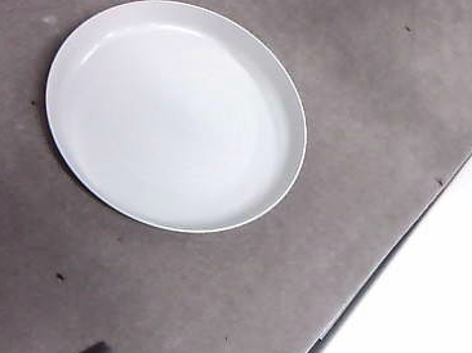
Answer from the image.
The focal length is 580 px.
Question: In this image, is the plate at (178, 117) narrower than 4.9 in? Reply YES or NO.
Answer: NO

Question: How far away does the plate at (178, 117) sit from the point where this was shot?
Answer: Approximately 43.7 cm.

